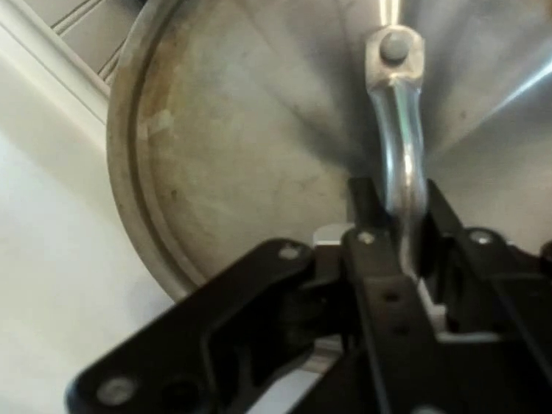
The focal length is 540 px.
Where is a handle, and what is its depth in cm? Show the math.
Location: (399, 119)
Opposite edges: (394, 24), (398, 233)
Size in the image = sqrt((398 - 394)^2 + (233 - 24)^2) = 209 px
Actual size: about 6.2 cm
Distance from the camera = focal length * actual size / size in the image = 540 * 6.2 / 209 = 16.0 cm
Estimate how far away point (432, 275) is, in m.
0.143
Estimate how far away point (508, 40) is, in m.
0.172
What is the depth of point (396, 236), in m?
0.148
